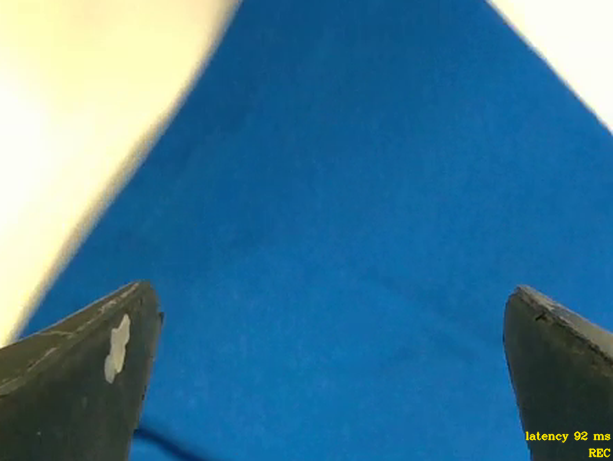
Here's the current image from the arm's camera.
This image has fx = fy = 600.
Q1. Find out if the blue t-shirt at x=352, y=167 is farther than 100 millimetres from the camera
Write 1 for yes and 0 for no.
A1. 1

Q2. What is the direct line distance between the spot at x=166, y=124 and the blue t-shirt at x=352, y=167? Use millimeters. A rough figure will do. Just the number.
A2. 73

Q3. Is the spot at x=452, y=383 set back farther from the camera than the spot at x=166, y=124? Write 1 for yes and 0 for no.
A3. 1

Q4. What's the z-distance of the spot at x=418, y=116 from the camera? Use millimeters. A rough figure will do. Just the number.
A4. 234

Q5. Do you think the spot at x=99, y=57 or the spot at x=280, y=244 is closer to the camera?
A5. spot at x=99, y=57

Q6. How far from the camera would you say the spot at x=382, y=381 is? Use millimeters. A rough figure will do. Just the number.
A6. 286

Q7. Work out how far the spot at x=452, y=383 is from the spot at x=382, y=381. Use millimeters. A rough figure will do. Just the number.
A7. 40

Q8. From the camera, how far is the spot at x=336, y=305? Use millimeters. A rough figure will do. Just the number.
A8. 261

